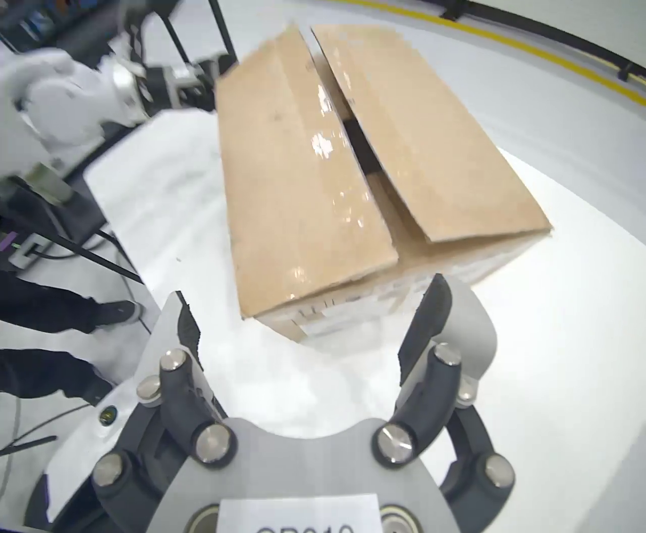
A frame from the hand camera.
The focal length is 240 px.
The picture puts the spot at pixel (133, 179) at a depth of 48.2 cm.
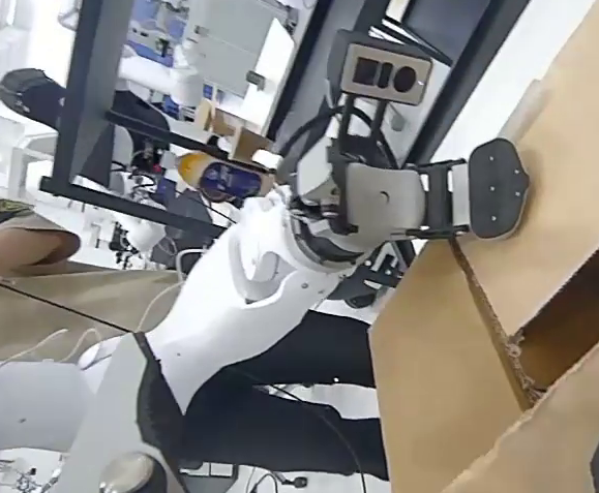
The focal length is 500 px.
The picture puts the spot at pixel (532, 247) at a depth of 25.0 cm.
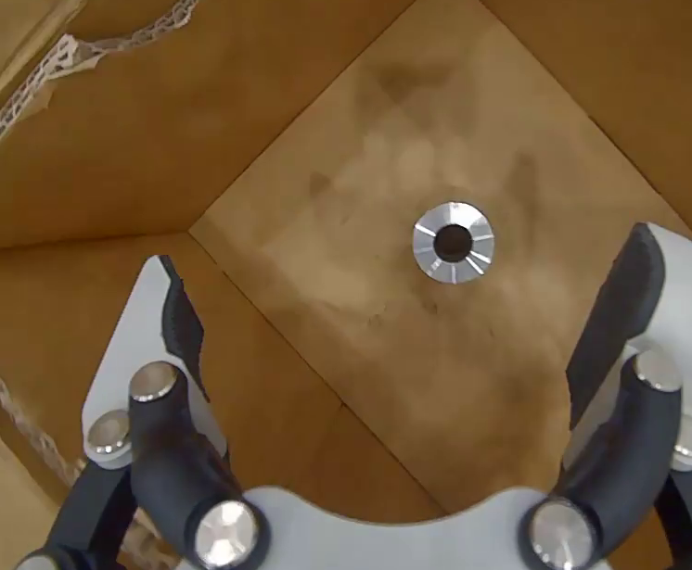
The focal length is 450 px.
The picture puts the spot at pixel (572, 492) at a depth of 6.4 cm.
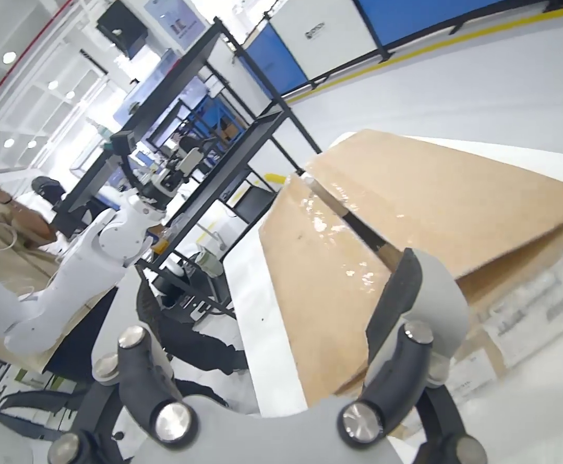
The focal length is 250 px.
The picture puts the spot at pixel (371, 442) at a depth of 5.0 cm.
